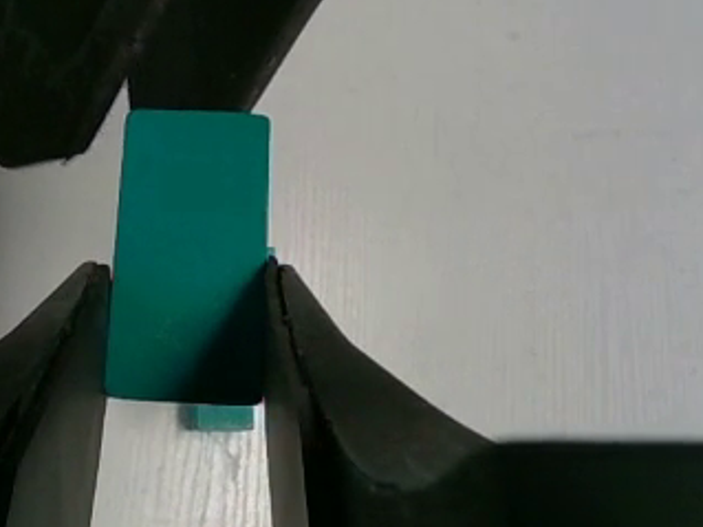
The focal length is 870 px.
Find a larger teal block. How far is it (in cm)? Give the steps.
Pixel: (192, 199)
Opposite edges: (183, 403), (193, 114)
Apparent size = sqrt((193 - 183)^2 + (403 - 114)^2) = 289 px
True size: about 4.8 cm
Distance = focal length * true size / apparent size = 870 * 4.8 / 289 = 14.4 cm
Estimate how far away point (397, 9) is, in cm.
45.6
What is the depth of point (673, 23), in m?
0.486
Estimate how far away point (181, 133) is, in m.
0.146
